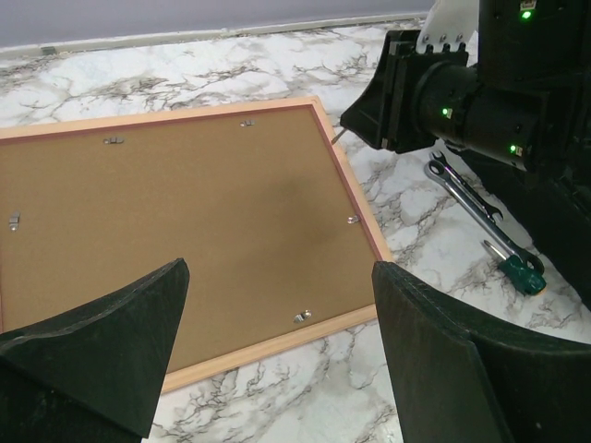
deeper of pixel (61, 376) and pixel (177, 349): pixel (177, 349)
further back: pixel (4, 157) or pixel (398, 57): pixel (4, 157)
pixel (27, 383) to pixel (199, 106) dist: 0.507m
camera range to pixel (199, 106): 0.517m
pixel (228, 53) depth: 0.576m
